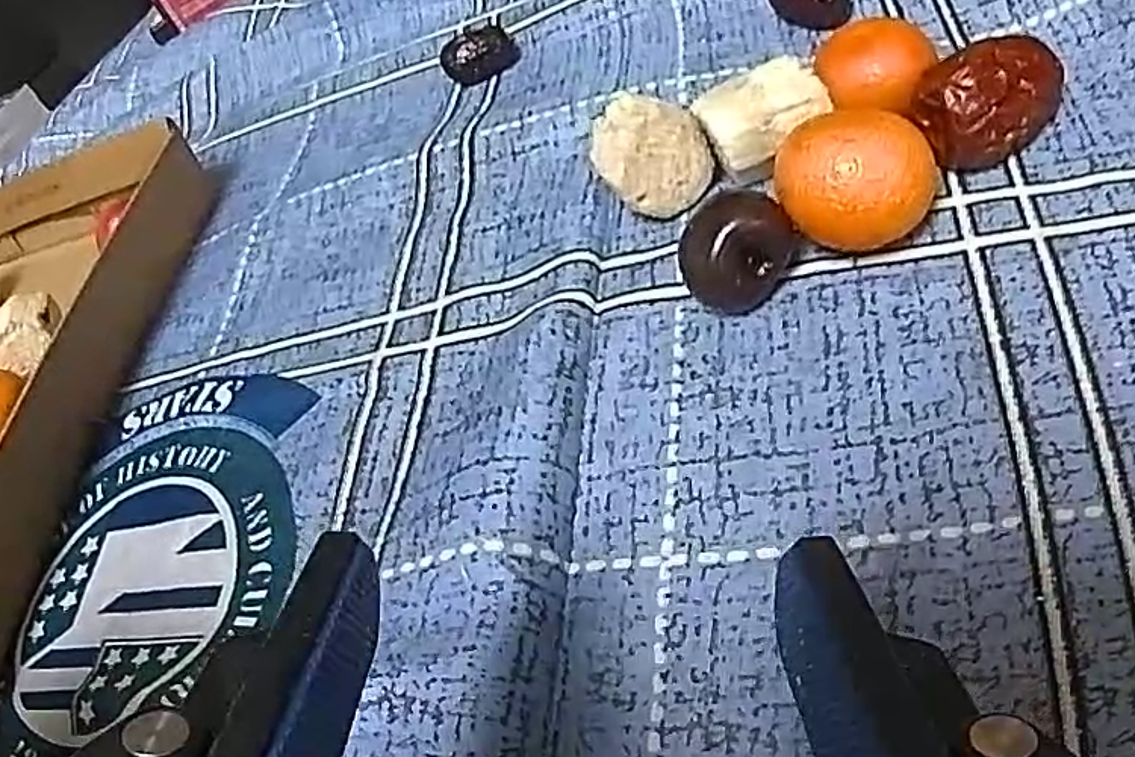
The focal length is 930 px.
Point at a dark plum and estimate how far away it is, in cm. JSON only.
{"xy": [734, 249], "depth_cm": 20.1}
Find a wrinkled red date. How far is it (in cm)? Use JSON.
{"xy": [991, 97], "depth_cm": 20.0}
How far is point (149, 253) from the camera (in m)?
0.309
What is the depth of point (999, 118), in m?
0.200
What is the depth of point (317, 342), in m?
0.262
